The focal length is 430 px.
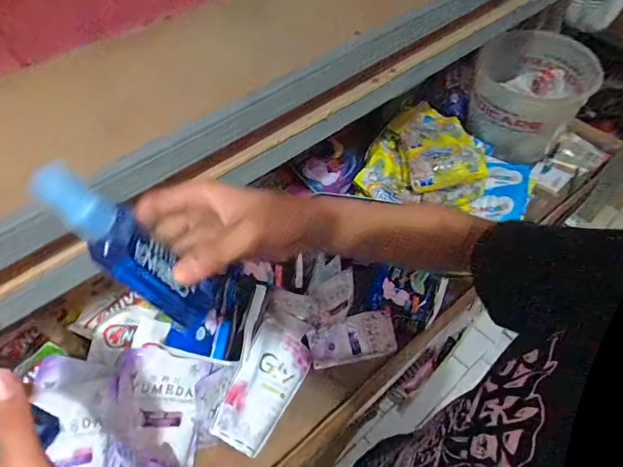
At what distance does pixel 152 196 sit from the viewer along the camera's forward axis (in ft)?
1.05

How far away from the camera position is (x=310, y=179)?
922mm

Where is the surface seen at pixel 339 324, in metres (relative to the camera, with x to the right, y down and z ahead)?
(0.050, 0.161, 0.767)

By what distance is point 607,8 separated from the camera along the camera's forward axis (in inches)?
50.00

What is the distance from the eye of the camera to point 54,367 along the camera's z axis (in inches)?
24.19

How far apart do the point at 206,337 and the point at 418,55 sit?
485mm

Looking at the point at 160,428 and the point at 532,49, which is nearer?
the point at 160,428

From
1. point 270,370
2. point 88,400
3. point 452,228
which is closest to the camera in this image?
point 452,228

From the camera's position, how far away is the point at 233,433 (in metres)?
0.64

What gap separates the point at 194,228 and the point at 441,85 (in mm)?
918

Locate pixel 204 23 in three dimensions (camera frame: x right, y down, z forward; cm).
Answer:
(-13.6, -26.6, 54.8)

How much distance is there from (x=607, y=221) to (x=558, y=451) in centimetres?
178.5

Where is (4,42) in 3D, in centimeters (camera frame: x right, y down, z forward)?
(-37.3, -23.3, 52.7)

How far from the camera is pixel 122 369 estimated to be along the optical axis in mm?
647

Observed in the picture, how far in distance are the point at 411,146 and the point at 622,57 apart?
127.7cm

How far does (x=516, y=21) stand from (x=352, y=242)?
1.873 ft

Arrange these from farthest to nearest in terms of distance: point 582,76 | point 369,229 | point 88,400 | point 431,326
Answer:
point 582,76 > point 431,326 > point 88,400 > point 369,229

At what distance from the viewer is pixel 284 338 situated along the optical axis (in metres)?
0.74

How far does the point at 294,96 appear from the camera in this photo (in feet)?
1.49

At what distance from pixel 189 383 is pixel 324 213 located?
418 mm

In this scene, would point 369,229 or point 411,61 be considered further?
point 411,61

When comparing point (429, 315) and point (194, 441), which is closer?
point (194, 441)

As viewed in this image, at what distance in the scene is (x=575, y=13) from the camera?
1200 mm
